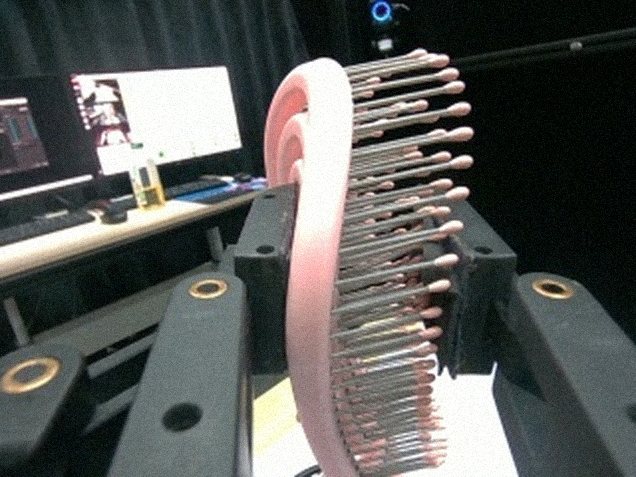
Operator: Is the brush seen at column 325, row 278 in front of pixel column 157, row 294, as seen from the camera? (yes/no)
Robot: yes
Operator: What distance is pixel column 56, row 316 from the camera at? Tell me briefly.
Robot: Roughly 5.1 feet.
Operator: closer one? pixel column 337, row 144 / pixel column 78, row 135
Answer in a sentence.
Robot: Pixel column 337, row 144 is in front.
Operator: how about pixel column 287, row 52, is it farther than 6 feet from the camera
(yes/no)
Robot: yes
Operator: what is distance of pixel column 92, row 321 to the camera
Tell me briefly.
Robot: About 5.2 feet.
